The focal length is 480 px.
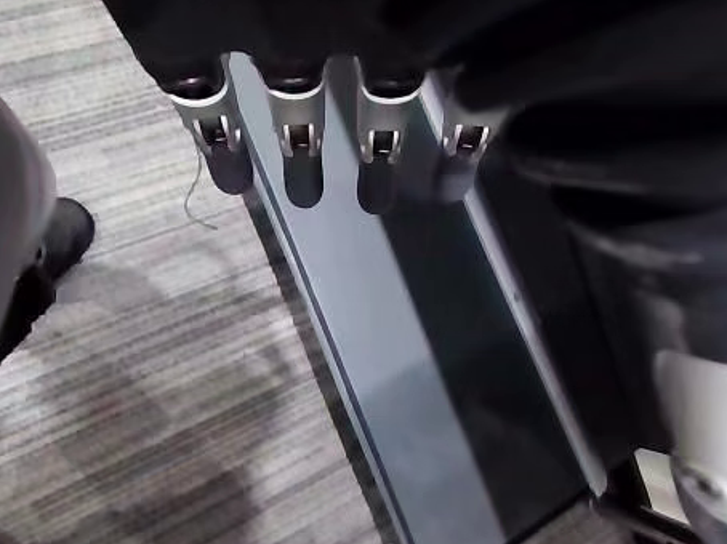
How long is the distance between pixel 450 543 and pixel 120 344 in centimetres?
42.5

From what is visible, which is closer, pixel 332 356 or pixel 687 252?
pixel 687 252

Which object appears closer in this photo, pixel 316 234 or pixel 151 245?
pixel 316 234

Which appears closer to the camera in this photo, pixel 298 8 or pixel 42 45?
pixel 298 8

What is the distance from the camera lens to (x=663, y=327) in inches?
3.04

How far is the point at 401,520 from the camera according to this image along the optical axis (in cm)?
47.6

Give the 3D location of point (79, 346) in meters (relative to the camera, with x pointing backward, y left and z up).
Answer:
(-0.536, 0.316, -0.083)

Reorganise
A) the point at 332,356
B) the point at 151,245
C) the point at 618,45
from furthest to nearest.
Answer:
the point at 151,245, the point at 332,356, the point at 618,45

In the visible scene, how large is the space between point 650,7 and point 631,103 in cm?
1.1

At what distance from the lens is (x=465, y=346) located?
529 mm

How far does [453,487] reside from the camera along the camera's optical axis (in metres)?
0.50

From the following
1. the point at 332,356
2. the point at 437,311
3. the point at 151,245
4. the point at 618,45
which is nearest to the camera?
the point at 618,45

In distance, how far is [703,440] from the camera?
0.09m

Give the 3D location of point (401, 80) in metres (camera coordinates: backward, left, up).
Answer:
(-0.119, -0.009, 0.045)

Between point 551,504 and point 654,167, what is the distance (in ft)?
1.90

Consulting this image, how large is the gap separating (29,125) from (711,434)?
25.78 inches

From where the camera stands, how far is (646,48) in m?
0.06

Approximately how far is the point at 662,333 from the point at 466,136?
0.249 ft

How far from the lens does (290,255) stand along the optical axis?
0.48 metres

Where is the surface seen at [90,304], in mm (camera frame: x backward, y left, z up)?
(-545, 306, -37)

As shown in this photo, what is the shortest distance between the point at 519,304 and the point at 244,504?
1.334 ft

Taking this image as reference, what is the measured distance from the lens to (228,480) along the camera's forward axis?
569mm

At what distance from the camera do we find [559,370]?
56.3 centimetres
